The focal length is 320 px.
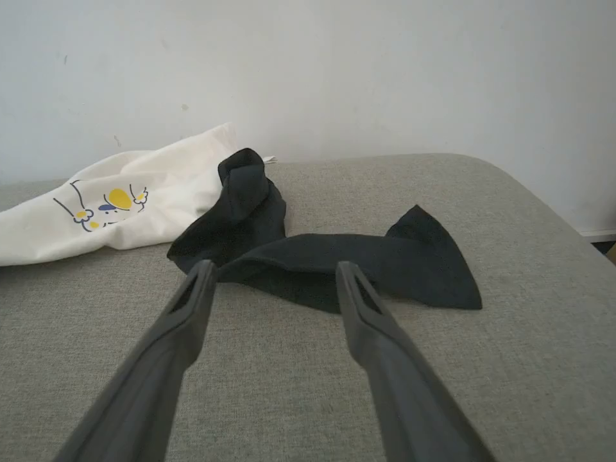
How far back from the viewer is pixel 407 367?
0.073 m

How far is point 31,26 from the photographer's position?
14.70 inches

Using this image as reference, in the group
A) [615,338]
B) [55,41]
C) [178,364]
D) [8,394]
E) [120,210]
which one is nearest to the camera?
[178,364]

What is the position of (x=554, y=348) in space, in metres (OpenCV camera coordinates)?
(0.161, 0.077, 0.220)

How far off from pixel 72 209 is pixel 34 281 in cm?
6.6

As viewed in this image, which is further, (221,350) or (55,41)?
(55,41)

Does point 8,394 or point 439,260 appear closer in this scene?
point 8,394

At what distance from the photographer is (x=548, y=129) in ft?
1.798

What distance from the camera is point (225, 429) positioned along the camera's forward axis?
0.561 feet

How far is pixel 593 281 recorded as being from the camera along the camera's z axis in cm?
26.8

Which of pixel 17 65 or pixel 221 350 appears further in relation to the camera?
pixel 17 65

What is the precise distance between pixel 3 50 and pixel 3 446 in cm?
50.9

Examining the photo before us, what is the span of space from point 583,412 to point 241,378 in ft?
0.648

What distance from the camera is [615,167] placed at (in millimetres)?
610

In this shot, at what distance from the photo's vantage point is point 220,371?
0.192 metres

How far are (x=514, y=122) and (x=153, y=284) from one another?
0.577 metres

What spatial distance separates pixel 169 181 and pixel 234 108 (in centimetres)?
21.3

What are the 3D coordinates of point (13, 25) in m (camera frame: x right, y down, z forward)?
(-0.391, -0.275, 0.369)

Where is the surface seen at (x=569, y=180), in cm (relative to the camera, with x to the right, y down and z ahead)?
(47.8, -9.3, 62.1)

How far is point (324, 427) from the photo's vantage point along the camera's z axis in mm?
176

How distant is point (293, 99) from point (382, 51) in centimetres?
13.6

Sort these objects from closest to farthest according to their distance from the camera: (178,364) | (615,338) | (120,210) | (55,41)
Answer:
(178,364) → (615,338) → (120,210) → (55,41)

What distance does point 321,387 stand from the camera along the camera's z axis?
0.626ft
